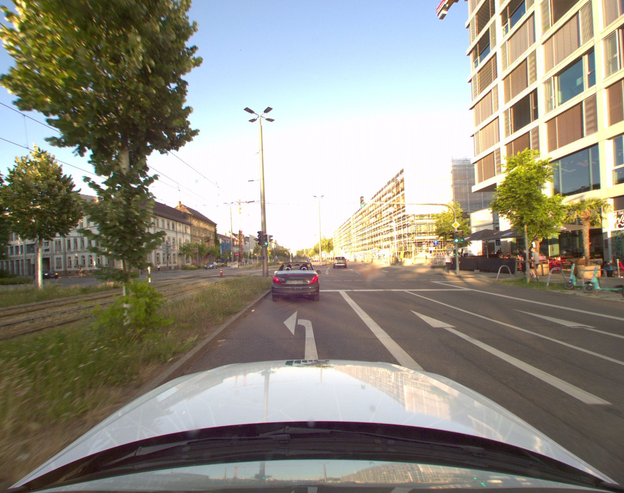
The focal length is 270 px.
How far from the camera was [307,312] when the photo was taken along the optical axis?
732cm

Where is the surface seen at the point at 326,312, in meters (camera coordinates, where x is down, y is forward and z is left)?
(1.81, 7.40, -0.39)

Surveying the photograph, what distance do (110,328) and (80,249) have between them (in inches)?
2565

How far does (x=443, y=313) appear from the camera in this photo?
7.16 metres

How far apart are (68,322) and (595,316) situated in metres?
13.0

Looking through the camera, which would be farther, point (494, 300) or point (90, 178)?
point (494, 300)

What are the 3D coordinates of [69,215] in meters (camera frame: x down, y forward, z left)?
(-1.63, 14.29, 13.14)

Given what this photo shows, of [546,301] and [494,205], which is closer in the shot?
[546,301]

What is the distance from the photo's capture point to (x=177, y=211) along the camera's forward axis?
72408mm

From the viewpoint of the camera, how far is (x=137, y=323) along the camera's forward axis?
14.1 ft

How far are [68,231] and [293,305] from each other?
51.1ft

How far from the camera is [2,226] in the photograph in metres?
35.6

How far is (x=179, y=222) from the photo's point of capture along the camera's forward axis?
67.3 metres

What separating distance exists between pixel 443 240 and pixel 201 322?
31.2 meters

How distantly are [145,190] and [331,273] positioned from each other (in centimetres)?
2055

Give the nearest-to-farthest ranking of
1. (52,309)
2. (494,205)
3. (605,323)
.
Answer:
(605,323), (52,309), (494,205)

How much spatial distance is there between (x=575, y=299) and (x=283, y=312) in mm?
9863

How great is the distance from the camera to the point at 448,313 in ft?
23.4

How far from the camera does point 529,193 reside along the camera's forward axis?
1319 centimetres

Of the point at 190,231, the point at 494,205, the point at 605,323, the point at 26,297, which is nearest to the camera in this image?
the point at 605,323

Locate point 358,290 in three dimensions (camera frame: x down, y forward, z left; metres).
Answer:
(1.98, 12.04, -2.03)

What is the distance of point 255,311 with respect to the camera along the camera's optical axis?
7559 mm

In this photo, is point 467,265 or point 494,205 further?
point 467,265
